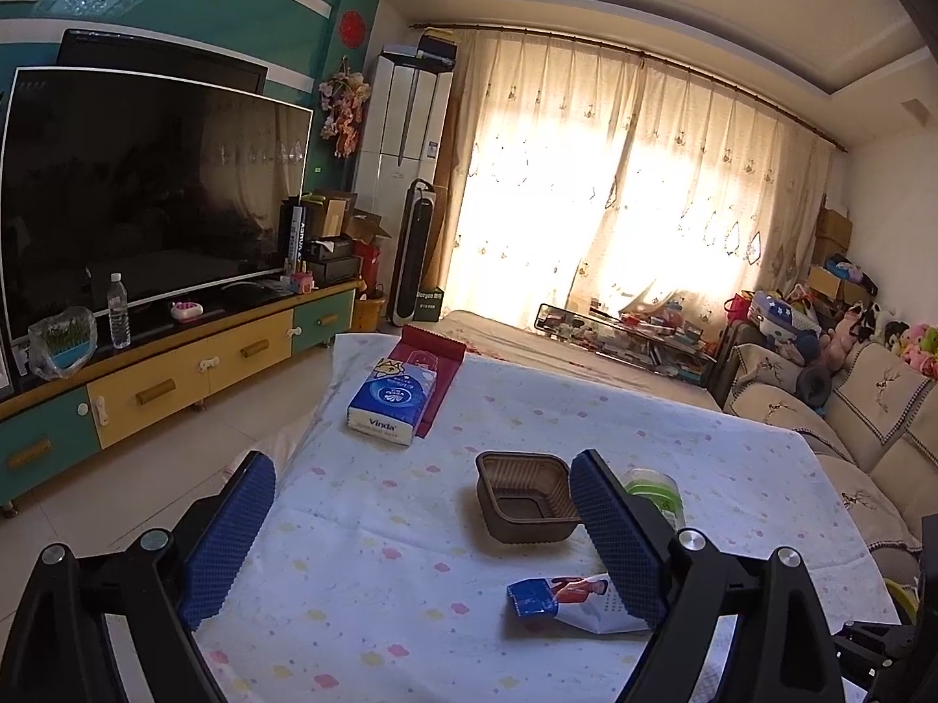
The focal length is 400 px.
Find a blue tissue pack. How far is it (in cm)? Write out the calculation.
Pixel: (390, 403)
Endpoints: (360, 388), (423, 410)
Apparent size = √((423 − 360)² + (410 − 388)²) = 67 px
Actual size ≈ 5.4 cm
Distance = focal length × actual size ÷ apparent size = 400 × 5.4 ÷ 67 = 32.2 cm
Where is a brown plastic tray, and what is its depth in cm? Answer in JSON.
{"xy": [523, 491], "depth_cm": 26.6}
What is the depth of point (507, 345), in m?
2.192
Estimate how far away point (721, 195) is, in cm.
201.9
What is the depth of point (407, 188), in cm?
232.8
